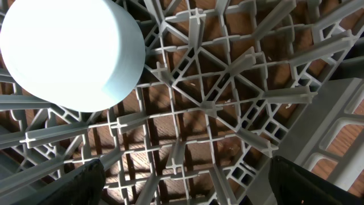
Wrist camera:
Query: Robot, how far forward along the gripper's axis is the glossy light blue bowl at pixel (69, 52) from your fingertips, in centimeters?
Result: About 7.4 centimeters, forward only.
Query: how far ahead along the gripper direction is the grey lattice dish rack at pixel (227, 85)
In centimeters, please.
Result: About 14.0 centimeters along the axis.
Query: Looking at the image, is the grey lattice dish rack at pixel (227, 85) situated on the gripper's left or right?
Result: Right, that's it.
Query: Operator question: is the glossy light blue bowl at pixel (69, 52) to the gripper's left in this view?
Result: Yes.
